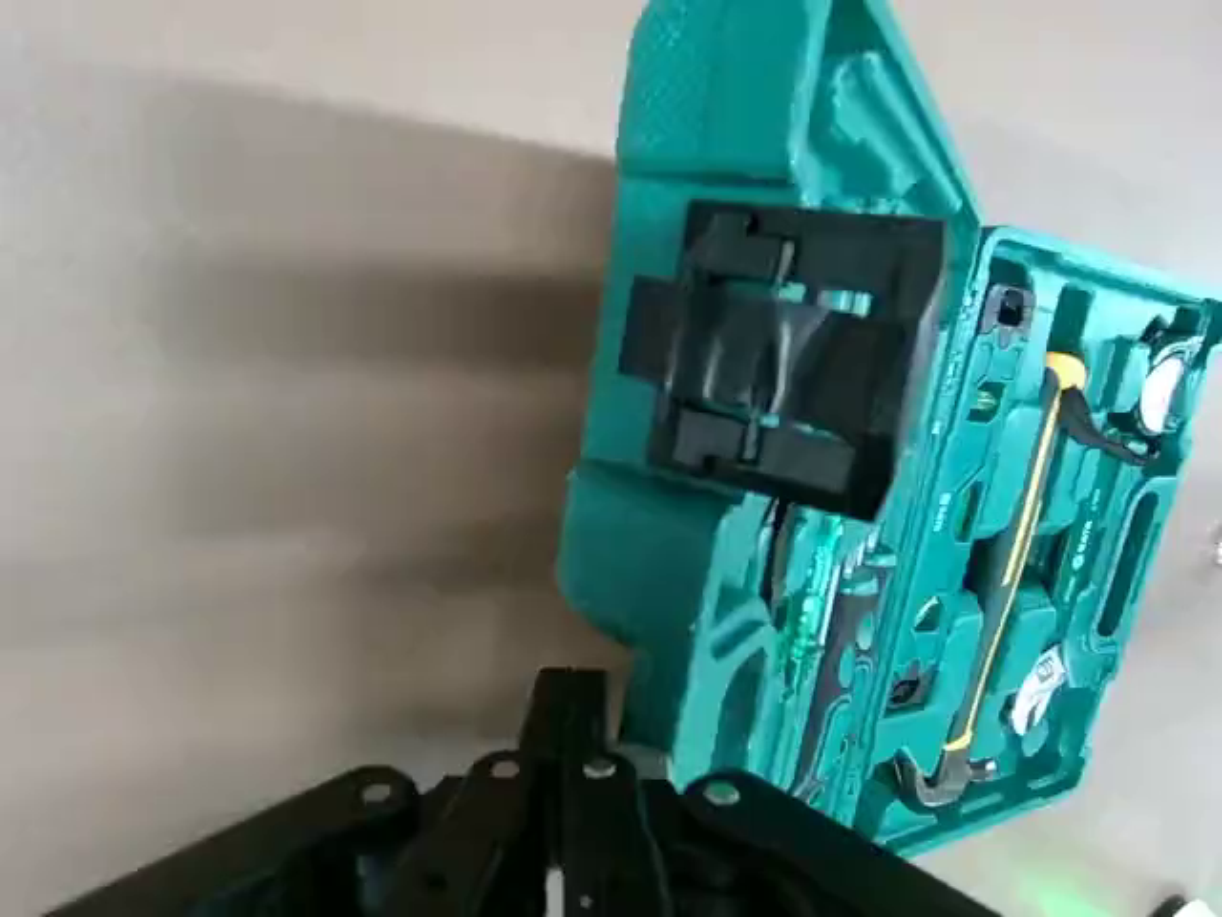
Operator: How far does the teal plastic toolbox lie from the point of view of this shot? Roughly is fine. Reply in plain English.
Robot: 13 centimetres, roughly.
